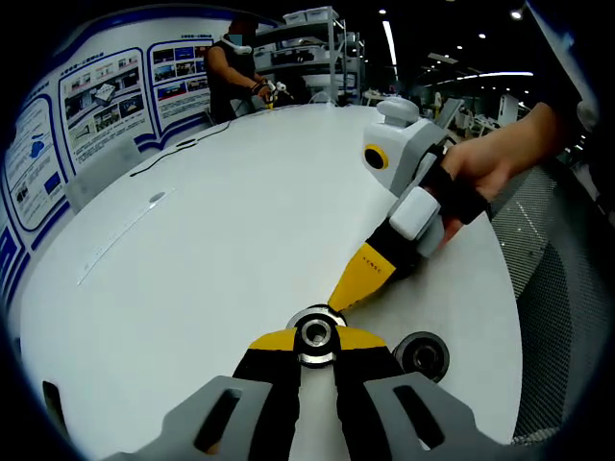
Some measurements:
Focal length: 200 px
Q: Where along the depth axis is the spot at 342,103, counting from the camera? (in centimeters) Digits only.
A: 123.8
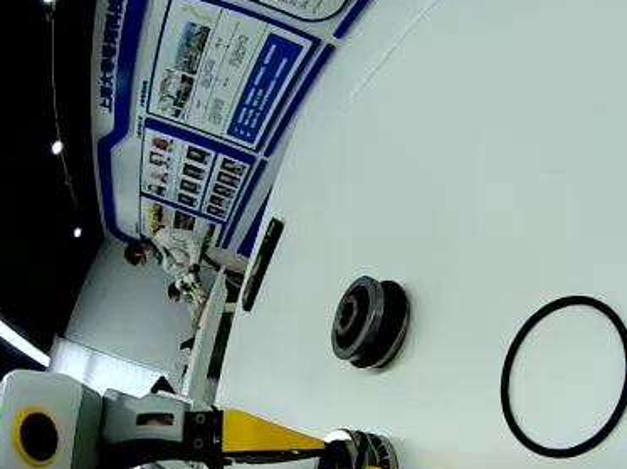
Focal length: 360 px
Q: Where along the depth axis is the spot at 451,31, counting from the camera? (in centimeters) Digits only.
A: 25.3
